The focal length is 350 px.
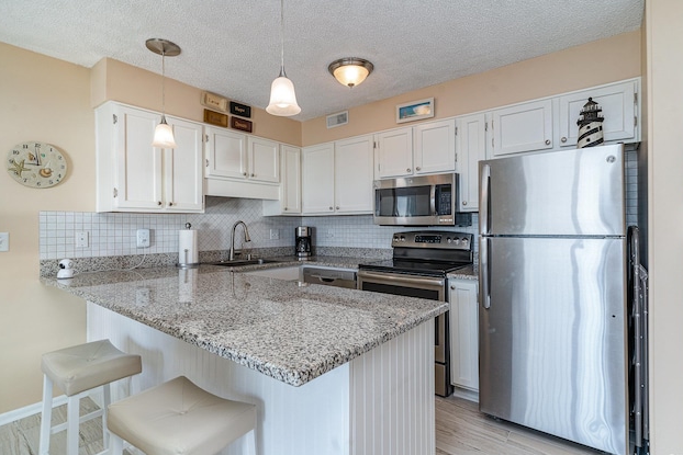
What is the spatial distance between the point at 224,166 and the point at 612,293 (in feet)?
9.28

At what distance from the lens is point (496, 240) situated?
6.98 feet

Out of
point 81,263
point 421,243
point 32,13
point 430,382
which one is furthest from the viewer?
point 421,243

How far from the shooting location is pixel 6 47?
2155 mm

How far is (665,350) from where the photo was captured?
5.42ft

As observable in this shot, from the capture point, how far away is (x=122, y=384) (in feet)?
7.23

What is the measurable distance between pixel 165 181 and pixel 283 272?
1.24m

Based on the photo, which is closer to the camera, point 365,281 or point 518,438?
point 518,438

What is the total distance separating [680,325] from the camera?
1626mm

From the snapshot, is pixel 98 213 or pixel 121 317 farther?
pixel 98 213

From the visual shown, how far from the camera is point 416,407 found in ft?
4.27

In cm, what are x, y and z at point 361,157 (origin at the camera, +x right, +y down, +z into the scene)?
(19, -67, 332)

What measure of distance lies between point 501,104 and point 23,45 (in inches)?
127

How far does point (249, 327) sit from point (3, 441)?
6.96 feet

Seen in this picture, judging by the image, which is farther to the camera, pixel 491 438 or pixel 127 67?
pixel 127 67

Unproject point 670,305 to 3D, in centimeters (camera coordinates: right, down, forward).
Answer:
(155, 37, 164)

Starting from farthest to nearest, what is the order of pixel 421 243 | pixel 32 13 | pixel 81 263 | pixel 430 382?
1. pixel 421 243
2. pixel 81 263
3. pixel 32 13
4. pixel 430 382

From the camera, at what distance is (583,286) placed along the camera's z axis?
1.86m

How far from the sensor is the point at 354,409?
38.9 inches

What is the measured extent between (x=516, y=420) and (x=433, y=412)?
1.00 meters

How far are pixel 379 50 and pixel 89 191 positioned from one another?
2.25m

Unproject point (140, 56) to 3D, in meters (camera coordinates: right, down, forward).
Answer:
(-1.35, -1.15, 2.32)

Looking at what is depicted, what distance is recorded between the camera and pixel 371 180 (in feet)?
10.7
